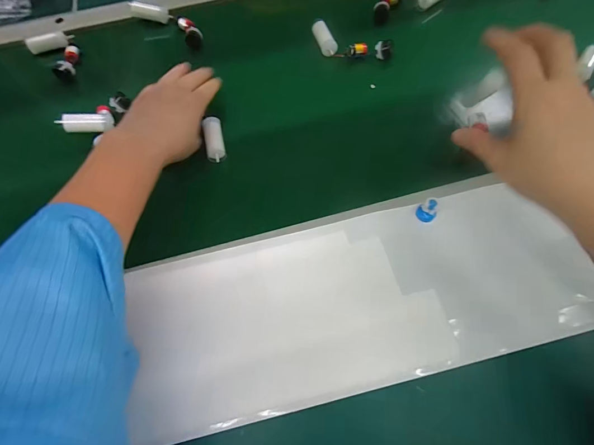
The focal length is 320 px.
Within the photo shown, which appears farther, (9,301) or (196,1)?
(196,1)

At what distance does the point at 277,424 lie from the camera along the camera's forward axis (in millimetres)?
321

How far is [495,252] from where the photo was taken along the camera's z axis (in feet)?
0.98

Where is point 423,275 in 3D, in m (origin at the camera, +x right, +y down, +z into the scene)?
(0.117, 0.050, 0.297)

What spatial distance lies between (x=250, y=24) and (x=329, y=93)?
18.2 centimetres

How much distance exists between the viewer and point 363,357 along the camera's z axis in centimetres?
27.0

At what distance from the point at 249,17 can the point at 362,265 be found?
437mm

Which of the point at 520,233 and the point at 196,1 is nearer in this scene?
the point at 520,233

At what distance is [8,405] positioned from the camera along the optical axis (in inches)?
5.77

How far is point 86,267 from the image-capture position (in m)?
0.20

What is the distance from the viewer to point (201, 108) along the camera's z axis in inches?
13.31

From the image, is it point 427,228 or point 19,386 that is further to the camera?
point 427,228

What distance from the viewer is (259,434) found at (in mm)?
315

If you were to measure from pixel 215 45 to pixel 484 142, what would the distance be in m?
0.42

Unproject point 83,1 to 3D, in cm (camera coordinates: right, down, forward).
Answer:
(-34.4, -35.5, 51.4)

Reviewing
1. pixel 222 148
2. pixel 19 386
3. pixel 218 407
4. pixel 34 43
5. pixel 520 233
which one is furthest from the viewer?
pixel 34 43

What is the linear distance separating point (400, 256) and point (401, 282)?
0.99 inches

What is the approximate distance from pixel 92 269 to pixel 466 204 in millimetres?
318

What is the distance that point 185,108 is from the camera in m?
0.32

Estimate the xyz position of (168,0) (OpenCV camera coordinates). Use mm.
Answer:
(-201, -347, 499)

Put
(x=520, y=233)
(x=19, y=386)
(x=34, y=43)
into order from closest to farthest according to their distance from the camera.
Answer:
(x=19, y=386)
(x=520, y=233)
(x=34, y=43)

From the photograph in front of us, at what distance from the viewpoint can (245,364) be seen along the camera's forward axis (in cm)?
27.0

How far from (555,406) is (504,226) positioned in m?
0.15
